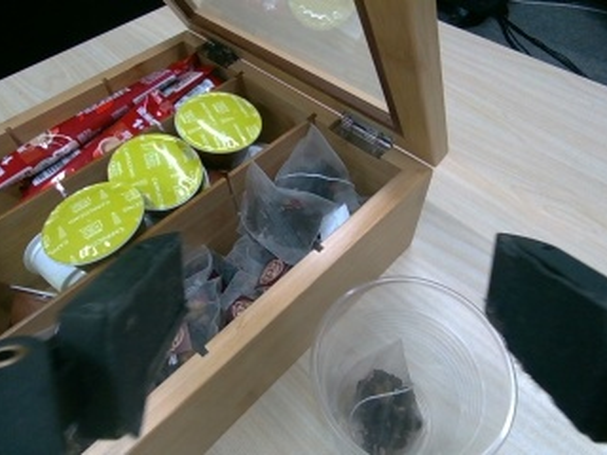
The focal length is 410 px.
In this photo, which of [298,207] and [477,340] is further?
[298,207]

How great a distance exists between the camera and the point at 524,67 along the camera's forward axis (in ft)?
1.318

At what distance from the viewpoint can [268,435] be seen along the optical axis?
0.219 metres

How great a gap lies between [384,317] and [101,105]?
218 millimetres

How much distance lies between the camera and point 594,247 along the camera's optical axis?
278 mm

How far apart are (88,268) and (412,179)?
16.9 centimetres

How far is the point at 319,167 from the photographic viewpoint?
0.233m

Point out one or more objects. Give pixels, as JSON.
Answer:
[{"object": "clear plastic cup", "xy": [414, 372]}, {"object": "pyramid tea bag", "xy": [386, 397]}]

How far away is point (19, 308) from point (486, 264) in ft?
0.908

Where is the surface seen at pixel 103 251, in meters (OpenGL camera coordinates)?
(-0.095, -0.011, -0.194)

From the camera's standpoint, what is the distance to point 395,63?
15.4cm

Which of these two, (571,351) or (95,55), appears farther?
(95,55)

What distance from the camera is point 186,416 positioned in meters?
0.168

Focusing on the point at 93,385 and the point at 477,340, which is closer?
the point at 93,385

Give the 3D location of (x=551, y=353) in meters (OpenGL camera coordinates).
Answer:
(0.045, -0.023, -0.075)

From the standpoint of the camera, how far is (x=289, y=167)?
239 mm

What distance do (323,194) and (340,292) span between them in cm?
5.7

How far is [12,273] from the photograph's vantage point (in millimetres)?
239
